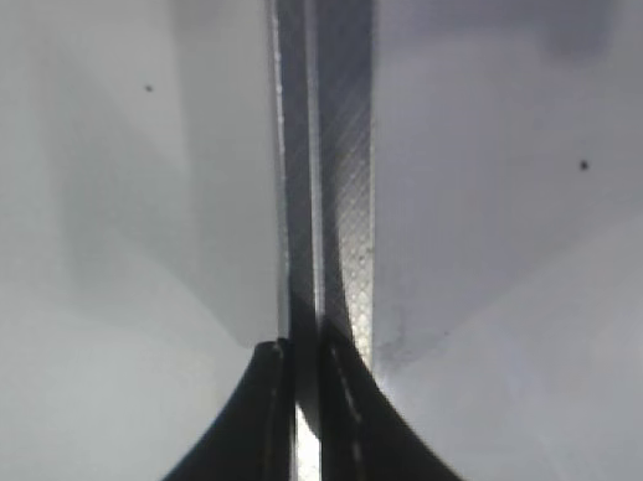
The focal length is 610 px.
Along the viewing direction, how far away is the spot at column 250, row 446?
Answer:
About 0.081 m.
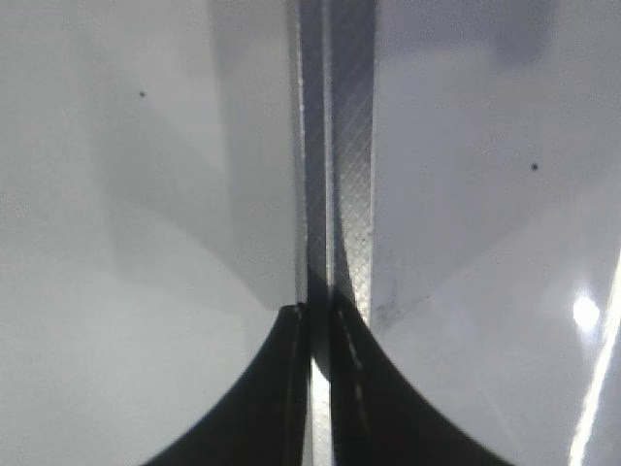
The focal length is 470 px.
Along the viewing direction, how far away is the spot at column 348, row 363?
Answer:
About 0.091 m.
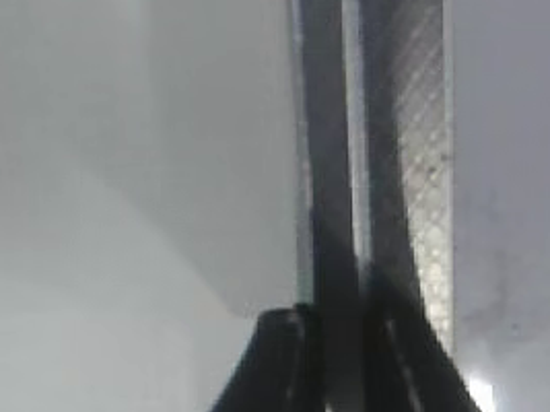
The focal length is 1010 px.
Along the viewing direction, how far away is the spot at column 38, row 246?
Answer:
About 0.154 m.
